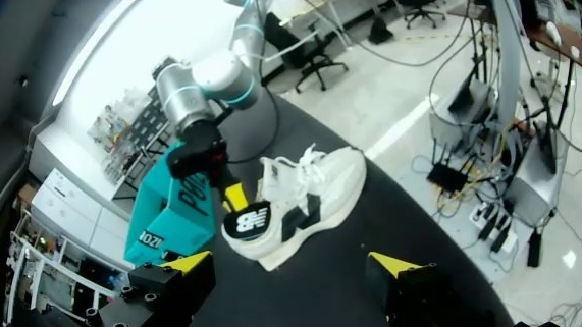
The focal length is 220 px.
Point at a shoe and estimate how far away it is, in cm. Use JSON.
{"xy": [309, 194], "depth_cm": 35.1}
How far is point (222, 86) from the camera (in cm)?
41.0
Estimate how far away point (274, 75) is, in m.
3.220
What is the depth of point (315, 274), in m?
0.337
